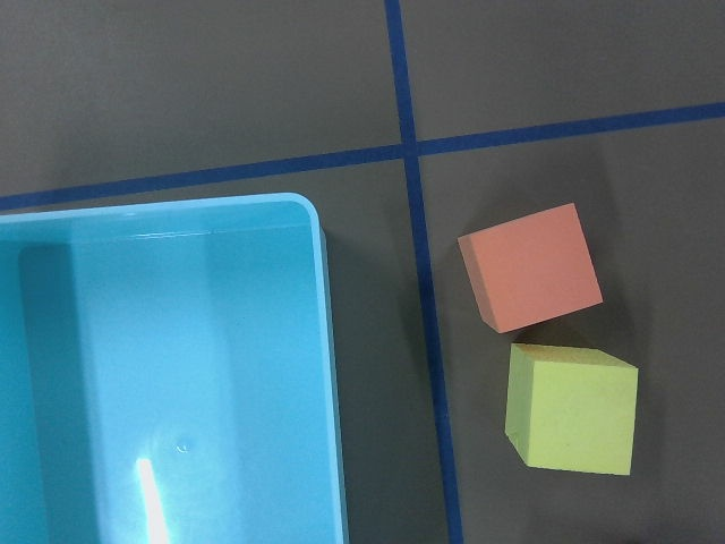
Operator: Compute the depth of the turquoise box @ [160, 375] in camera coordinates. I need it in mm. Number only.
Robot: 378
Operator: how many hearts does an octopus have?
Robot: an octopus has three hearts.
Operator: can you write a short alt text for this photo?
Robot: a light blue bin beside a coral block and a yellow-green block on a dark grey surface with blue lines.
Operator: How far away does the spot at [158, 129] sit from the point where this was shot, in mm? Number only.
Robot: 373
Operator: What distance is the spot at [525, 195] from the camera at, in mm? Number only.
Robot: 362
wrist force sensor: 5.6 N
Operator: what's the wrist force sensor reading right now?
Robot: the wrist force sensor reads 5.6 N.
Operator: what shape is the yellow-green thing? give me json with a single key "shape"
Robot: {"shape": "cube"}
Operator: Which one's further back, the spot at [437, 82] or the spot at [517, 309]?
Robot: spot at [437, 82]
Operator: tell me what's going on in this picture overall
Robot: an empty-looking light blue bin sits on the left of a dark grey surface marked with crossing blue lines. on the right, a coral block and a yellow-green block sit close together outside the bin.
